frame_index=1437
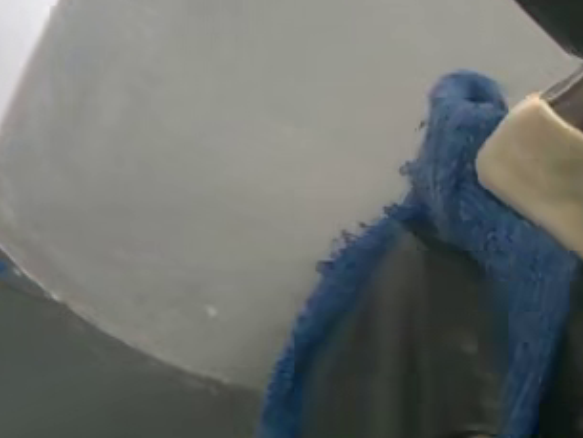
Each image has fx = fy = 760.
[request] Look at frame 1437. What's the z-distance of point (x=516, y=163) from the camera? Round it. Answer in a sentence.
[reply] Point (x=516, y=163) sits about 7 centimetres away.
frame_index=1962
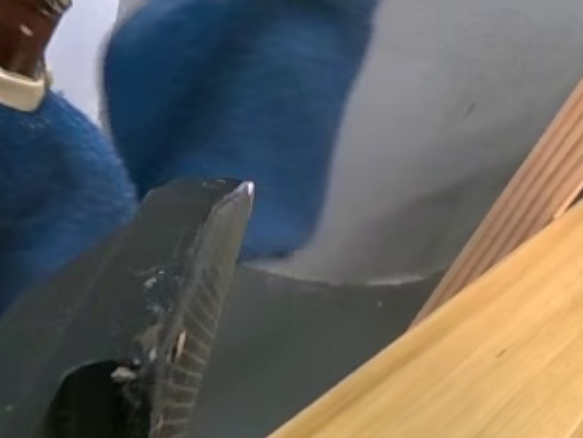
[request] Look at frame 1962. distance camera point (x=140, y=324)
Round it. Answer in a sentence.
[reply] The camera is 7 centimetres from point (x=140, y=324).
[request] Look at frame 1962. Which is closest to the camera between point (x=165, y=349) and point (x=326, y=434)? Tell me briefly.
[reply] Point (x=165, y=349), I think.
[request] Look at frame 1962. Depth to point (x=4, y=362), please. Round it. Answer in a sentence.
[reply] That's 7 centimetres.
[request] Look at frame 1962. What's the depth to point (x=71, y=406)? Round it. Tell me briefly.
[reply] Approximately 7 centimetres.
